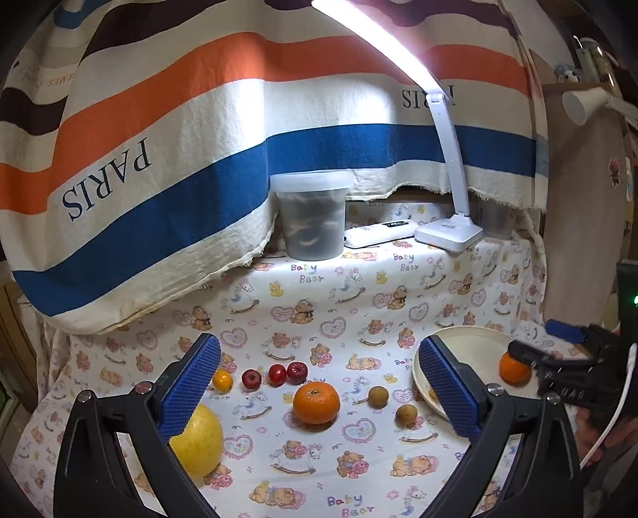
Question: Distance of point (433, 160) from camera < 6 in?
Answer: No

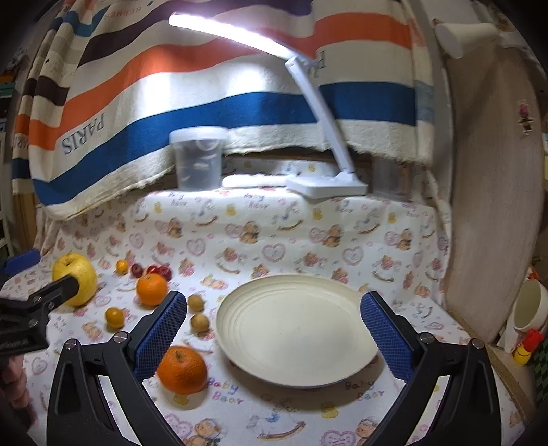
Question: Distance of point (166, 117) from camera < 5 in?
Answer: No

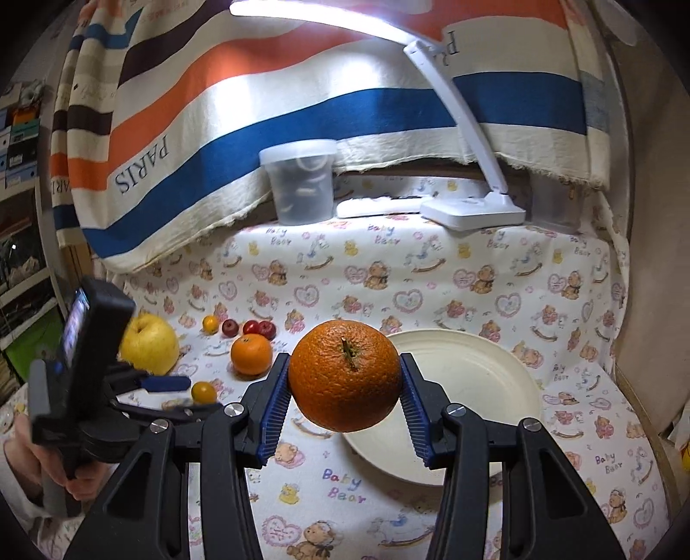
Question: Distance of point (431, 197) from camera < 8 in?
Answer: No

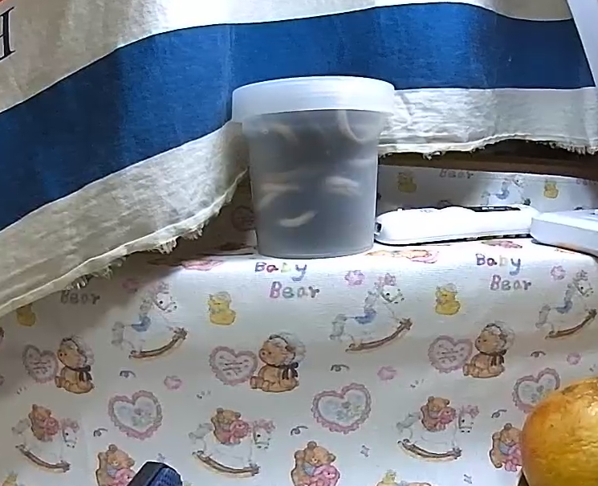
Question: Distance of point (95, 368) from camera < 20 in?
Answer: Yes

